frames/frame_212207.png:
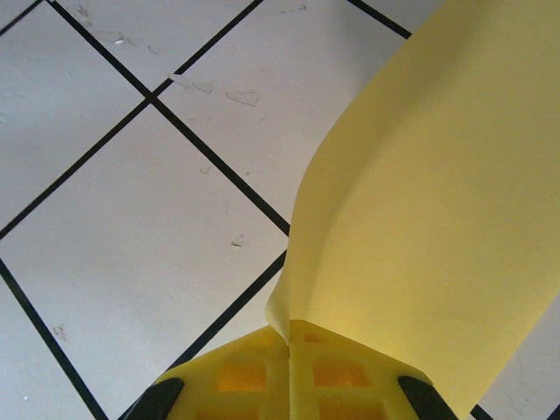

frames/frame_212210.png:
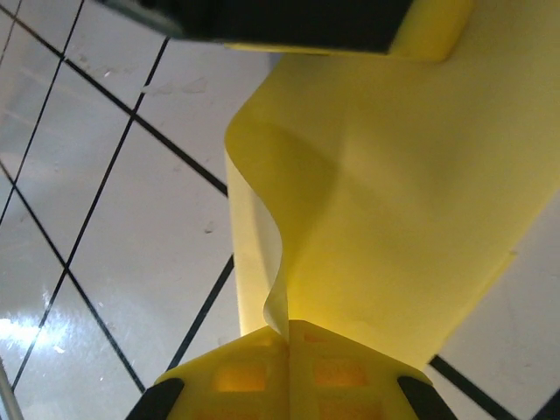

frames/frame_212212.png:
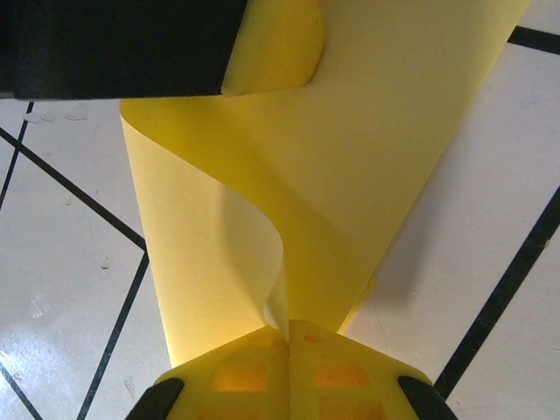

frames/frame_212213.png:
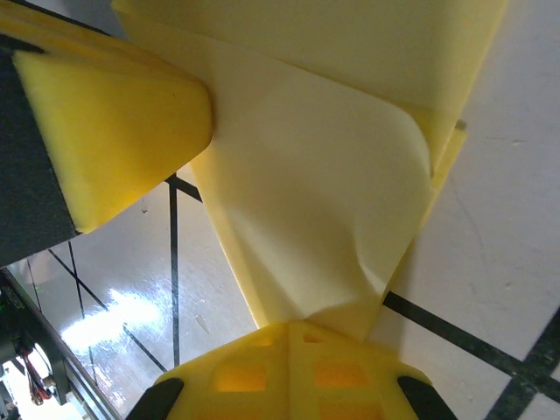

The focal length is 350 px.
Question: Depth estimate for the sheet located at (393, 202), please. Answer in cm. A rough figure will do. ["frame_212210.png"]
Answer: 11cm.

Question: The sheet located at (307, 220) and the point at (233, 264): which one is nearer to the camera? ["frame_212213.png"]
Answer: Going with the sheet located at (307, 220).

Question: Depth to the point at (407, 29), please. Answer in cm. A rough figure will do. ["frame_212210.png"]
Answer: Its depth is about 7cm.

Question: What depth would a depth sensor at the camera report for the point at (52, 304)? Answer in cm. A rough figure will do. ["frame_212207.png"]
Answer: I'd estimate 14cm.

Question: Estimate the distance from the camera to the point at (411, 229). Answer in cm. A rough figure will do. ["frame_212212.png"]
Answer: Looks like 9cm.

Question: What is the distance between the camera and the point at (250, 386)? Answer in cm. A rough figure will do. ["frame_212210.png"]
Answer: Somewhere near 7cm.

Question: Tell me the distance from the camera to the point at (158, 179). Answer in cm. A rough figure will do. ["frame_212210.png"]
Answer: Its depth is about 17cm.

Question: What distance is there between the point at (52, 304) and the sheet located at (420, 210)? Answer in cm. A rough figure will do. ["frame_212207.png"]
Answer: Estimated: 15cm.

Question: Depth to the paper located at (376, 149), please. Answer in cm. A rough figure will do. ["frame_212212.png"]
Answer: 9cm, roughly.

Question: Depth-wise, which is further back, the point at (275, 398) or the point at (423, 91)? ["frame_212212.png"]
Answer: The more distant is the point at (423, 91).

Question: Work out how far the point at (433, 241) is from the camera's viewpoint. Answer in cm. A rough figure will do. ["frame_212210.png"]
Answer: Its depth is about 10cm.

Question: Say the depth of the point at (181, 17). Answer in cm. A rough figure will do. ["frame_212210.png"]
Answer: Roughly 6cm from the viewpoint.

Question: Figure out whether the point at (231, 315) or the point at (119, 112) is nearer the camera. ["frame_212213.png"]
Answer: It looks like the point at (119, 112) is nearer.

